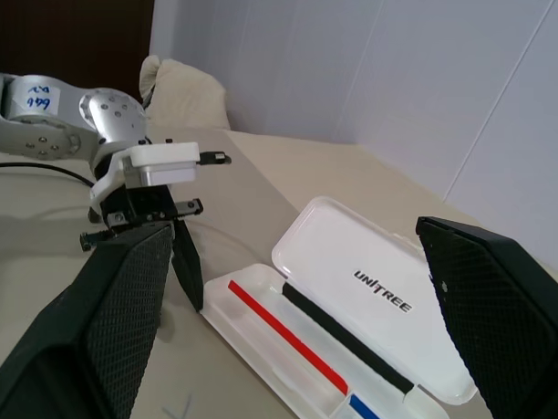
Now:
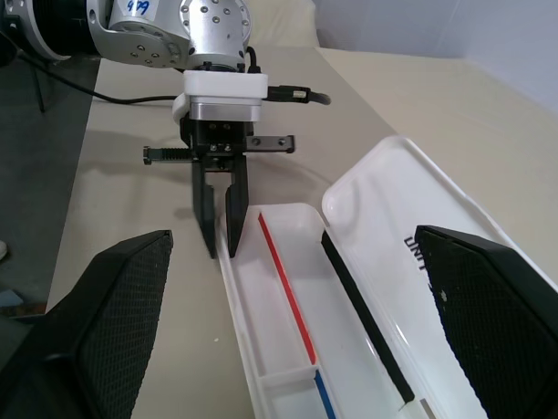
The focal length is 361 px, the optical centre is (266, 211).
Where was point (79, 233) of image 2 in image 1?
out of view
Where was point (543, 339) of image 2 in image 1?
on the gripper
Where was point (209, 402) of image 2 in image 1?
out of view
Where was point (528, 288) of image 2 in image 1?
on the gripper
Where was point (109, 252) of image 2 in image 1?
on the gripper
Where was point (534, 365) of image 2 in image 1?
on the gripper
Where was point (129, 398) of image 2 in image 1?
on the gripper
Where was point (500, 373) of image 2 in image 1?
on the gripper
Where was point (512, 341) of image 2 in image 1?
on the gripper
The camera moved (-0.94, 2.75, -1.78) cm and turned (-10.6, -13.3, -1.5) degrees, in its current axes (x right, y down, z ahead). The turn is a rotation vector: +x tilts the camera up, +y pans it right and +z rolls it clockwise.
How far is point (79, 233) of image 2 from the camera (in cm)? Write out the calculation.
Match in image 1: out of view, so can't triangulate
Depth by eye ≈ 29.1 cm
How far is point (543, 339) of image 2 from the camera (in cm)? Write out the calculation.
Match in image 1: it moves with the camera, so can't triangulate
Depth by eye ≈ 5.6 cm
